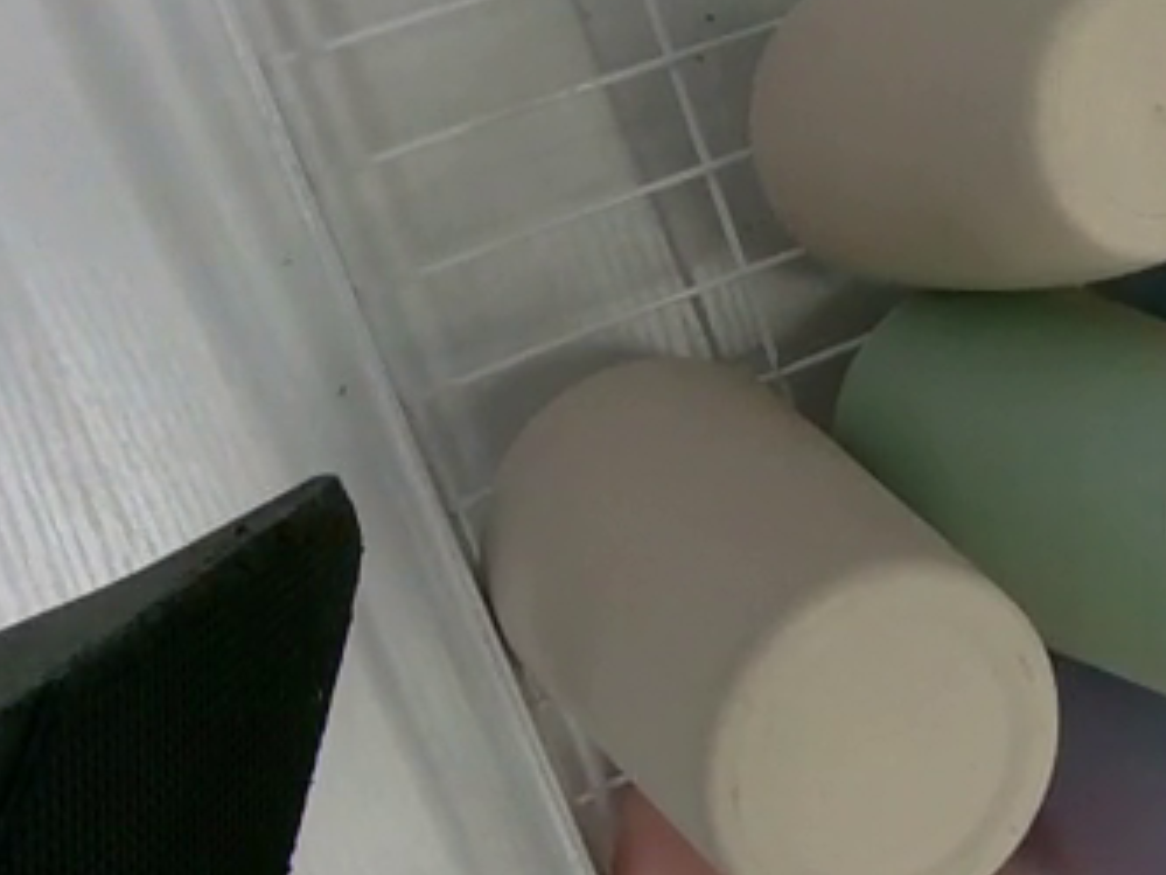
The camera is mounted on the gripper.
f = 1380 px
How wide is the beige cup near [814, 687] from the gripper's point of view in metres? Close to 0.062 meters.
